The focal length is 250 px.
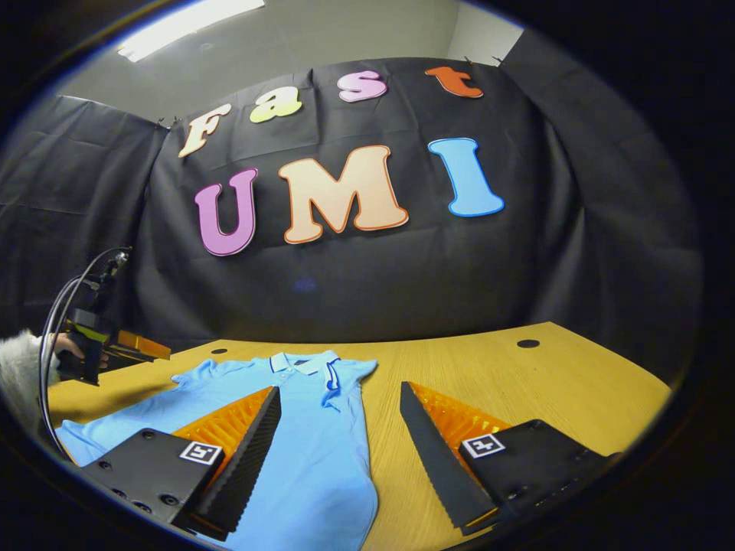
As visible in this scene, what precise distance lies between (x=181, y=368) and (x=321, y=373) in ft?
1.303

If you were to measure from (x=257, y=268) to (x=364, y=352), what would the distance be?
0.439 metres

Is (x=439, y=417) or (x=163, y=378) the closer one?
(x=439, y=417)

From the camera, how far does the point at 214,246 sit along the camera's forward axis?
70.3 centimetres

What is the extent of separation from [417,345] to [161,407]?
23.96 inches

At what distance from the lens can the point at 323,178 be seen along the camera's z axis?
679 mm

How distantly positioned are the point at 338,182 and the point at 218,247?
18.26 inches

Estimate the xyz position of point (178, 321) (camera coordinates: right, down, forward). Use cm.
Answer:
(-73.8, 20.5, 73.0)

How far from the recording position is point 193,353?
595mm

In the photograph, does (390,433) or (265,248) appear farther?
(265,248)

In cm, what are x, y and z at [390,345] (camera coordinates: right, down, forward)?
(6.4, 21.2, 62.8)

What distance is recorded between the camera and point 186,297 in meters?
0.742

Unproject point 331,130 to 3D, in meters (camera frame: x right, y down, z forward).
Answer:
(-0.101, -0.557, 0.677)

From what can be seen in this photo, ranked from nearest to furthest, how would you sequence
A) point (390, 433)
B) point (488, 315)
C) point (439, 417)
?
point (439, 417) → point (390, 433) → point (488, 315)

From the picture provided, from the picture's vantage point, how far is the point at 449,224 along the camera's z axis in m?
0.621

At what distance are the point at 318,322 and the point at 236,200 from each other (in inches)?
20.93

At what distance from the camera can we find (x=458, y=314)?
63.1 cm

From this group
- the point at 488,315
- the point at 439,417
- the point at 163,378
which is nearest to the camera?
the point at 439,417

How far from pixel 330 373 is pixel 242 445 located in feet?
1.313

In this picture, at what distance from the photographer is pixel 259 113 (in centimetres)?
70.3

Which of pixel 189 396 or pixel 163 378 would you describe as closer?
pixel 189 396

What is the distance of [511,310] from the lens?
1.972 ft

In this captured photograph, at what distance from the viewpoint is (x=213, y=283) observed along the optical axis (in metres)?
0.719
